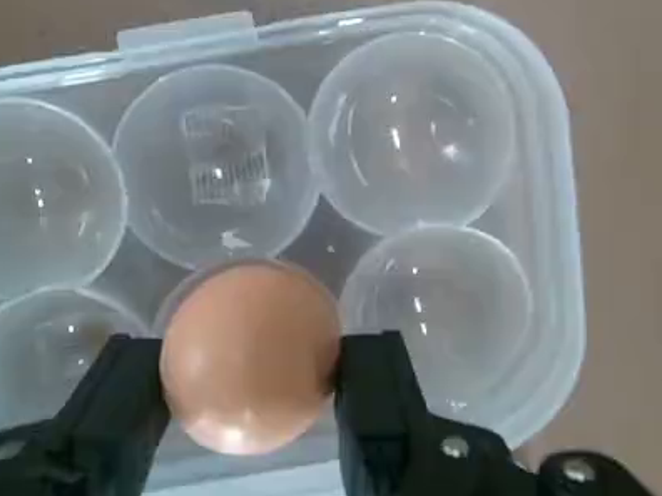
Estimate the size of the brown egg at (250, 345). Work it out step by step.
Physical size ~ 3.7 cm
Endpoints: (233, 452), (264, 263)
Size in the image = sqrt((264 - 233)**2 + (452 - 263)**2) = 192 px
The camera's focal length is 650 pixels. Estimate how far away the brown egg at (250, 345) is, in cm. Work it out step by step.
Depth = focal length * physical size / size in the image = 650 * 3.7 / 192 = 12.5 cm
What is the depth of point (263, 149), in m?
0.162
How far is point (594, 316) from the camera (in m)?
0.193
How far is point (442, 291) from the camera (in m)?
0.173
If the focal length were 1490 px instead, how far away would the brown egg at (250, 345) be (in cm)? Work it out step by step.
Depth = focal length * physical size / size in the image = 1490 * 3.7 / 192 = 28.7 cm
